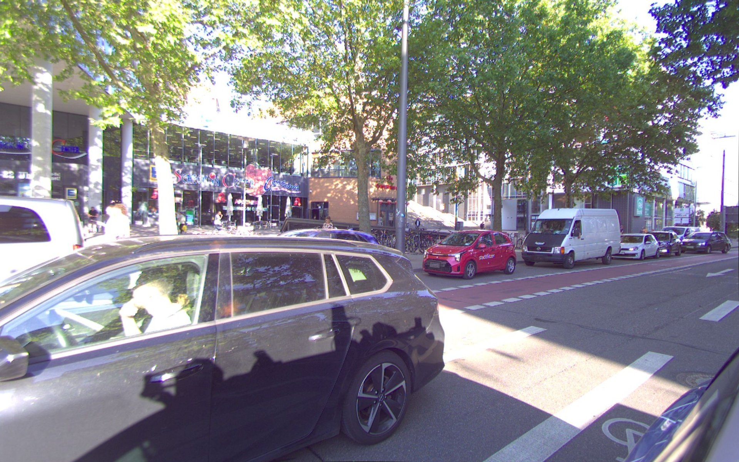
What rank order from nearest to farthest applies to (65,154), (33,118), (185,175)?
1. (33,118)
2. (65,154)
3. (185,175)

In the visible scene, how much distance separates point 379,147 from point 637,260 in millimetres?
13990

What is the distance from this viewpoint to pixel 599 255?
17.1m

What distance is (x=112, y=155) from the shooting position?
3427cm

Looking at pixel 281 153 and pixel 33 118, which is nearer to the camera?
pixel 33 118

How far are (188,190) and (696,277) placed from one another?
42853mm

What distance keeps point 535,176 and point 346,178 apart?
20390mm

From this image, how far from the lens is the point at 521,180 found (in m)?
35.7

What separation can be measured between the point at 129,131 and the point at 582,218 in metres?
36.1

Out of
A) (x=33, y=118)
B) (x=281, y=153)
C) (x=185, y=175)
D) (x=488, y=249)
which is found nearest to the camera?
(x=488, y=249)

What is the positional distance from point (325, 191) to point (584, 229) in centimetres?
3297

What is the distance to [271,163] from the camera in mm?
50957

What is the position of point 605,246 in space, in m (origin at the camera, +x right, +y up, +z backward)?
(10.97, -0.89, -17.38)

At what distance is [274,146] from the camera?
47716 millimetres

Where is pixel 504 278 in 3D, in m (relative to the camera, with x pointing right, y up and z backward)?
(4.16, -1.49, -11.37)

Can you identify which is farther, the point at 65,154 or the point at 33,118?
the point at 65,154

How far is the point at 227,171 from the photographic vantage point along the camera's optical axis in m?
40.6

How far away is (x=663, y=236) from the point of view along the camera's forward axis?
24.6 meters

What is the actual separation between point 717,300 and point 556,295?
3.15 metres

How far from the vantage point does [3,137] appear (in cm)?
3040

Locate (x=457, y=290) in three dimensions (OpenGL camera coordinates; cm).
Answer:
(222, -148, -915)

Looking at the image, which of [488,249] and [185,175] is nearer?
[488,249]

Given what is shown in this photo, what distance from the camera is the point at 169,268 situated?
2.29 meters
